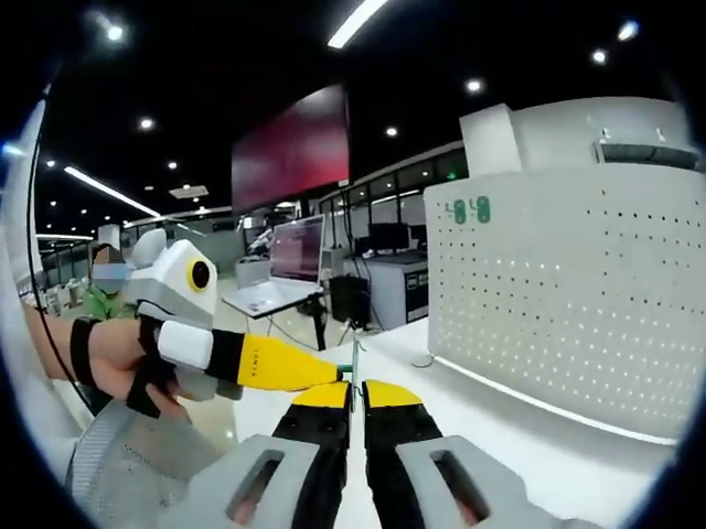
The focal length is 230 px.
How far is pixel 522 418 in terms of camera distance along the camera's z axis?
24.1cm

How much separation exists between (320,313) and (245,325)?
2417mm

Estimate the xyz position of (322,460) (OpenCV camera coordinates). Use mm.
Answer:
(-9, 52, 48)

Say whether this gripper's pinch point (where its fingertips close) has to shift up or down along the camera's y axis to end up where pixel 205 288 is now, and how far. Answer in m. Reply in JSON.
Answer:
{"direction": "up", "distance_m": 0.042}

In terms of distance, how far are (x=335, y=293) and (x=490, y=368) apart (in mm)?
2509

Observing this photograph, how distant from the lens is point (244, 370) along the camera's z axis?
9.3 cm

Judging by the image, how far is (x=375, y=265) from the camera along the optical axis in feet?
8.602

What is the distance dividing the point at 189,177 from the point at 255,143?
4477mm

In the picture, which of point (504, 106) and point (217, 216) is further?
point (217, 216)

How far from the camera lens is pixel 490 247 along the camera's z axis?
13.24 inches

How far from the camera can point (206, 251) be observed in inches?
173.76

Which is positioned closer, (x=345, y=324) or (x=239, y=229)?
(x=345, y=324)

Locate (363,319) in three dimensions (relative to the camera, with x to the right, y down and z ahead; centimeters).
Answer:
(7.9, 55.7, 272.4)

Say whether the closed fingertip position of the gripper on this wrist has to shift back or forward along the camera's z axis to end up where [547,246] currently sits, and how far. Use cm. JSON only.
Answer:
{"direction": "forward", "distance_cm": 11.7}

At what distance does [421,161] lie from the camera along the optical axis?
3819 millimetres

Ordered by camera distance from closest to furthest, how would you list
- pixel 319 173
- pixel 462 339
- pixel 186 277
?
pixel 186 277, pixel 462 339, pixel 319 173

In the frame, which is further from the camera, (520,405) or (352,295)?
(352,295)

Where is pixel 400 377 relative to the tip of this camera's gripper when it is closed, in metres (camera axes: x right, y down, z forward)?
(0.077, 0.156, 0.301)

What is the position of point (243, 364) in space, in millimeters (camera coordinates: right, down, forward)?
(-53, 43, 94)

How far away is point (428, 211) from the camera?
1.464ft

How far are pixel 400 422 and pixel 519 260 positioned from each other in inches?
12.94

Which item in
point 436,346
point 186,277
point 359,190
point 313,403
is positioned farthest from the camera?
point 359,190

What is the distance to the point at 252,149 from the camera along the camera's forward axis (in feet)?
2.451

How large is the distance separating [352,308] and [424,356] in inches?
86.57

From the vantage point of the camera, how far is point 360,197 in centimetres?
522.2

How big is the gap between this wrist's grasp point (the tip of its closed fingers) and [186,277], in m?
0.150

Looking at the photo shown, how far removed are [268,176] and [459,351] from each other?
762 mm
